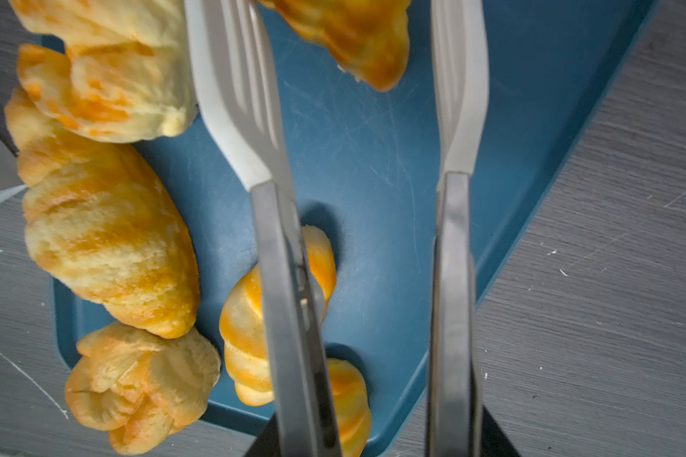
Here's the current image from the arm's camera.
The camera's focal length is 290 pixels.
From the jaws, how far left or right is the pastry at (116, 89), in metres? left by 0.104
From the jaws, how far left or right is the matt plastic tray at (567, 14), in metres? right by 0.093
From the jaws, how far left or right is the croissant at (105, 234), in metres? left by 0.135
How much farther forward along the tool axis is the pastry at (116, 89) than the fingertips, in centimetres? 6.5
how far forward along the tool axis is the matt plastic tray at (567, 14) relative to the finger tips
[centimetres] 10.5
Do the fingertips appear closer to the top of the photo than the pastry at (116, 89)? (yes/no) No.
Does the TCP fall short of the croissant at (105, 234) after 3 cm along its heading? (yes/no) Yes.
